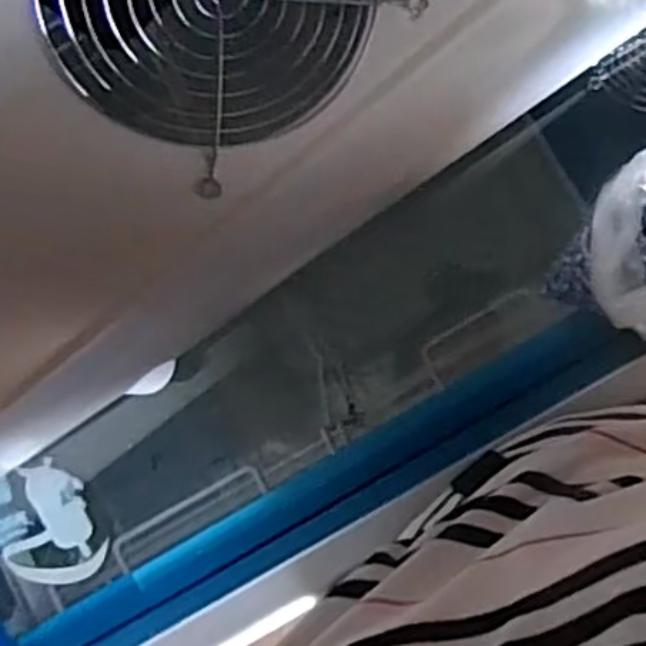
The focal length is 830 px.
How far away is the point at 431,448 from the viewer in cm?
58.6

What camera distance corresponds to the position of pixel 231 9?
11.39 inches

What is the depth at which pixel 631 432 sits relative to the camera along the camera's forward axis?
0.424m

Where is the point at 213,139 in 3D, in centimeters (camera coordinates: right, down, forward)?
(-3.9, -6.8, 31.4)

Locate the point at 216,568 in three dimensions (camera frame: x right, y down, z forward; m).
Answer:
(-0.072, 0.173, 0.615)

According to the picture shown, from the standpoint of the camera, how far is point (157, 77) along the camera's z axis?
11.65 inches

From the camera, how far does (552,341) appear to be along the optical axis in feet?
1.914

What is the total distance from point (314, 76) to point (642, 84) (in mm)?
339

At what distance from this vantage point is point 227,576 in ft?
1.996

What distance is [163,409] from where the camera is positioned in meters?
0.854

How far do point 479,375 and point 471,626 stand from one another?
0.335 meters

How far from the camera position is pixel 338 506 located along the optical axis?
593 mm

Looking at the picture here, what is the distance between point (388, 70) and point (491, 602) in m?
0.204

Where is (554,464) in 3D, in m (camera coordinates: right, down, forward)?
(0.118, 0.071, 0.412)

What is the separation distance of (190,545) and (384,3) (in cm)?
44.3

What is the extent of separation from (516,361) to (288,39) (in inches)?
14.05

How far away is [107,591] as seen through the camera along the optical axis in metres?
0.639
